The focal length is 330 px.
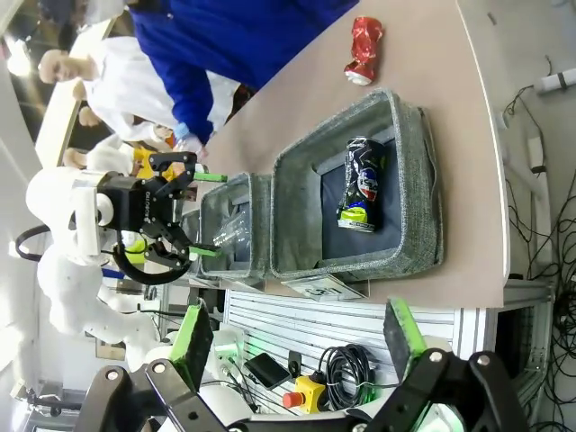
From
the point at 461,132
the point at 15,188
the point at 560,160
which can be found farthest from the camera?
the point at 15,188

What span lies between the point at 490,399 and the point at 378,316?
1.877ft

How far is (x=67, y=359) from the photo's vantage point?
4.23 metres

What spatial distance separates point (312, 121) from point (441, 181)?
356 mm

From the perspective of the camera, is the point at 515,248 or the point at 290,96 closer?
the point at 290,96

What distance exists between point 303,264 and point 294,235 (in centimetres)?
5.5

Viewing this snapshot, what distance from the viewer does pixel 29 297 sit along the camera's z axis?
368.1 cm

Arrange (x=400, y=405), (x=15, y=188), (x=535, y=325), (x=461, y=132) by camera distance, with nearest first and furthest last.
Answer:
(x=400, y=405) → (x=461, y=132) → (x=535, y=325) → (x=15, y=188)

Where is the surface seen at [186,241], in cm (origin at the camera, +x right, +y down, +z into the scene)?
(-13.1, 2.4, 40.4)

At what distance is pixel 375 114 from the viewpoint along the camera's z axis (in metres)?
0.44

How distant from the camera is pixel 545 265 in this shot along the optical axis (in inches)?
36.49

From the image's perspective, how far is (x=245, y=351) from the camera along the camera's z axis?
41.59 inches

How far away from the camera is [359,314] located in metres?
0.66

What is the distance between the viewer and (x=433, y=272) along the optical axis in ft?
1.23

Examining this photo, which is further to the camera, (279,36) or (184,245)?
(279,36)

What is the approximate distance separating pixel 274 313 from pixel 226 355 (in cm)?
28.7

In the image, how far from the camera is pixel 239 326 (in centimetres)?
112.1

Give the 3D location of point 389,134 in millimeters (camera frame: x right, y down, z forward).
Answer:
(149, -132, 457)

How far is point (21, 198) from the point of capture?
3.25 metres

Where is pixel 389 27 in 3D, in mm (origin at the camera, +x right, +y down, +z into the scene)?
(179, -350, 489)

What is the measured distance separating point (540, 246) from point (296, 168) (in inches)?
39.74

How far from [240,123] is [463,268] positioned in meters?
0.87

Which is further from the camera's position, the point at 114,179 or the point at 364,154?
the point at 364,154
